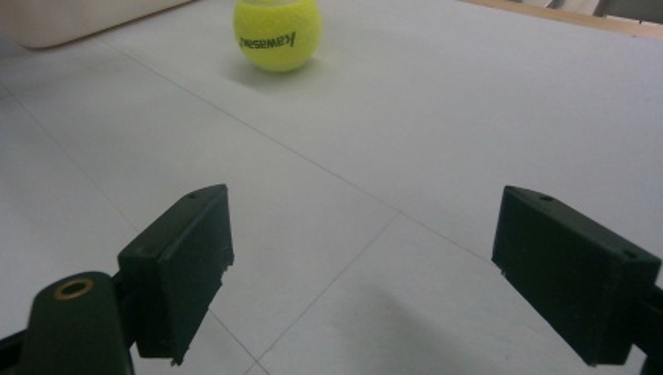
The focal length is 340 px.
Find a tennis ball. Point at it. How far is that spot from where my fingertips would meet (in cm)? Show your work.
Where the fingertips would meet: at (357, 207), depth ≈ 11.2 cm
Tennis ball: at (277, 24), depth ≈ 23.3 cm
Forward = object depth − fingertip depth = 23.3 − 11.2 = 12.1 cm
Right of the fingertips ≈ -4.6 cm
Down from the fingertips ≈ -11.9 cm
Straight-line distance = √(forward² + right² + down²) = √(12.1² + (-4.6)² + (-11.9)²) = 17.6 cm
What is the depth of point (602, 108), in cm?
22.5
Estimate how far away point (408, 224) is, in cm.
16.4
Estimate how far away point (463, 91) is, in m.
0.246
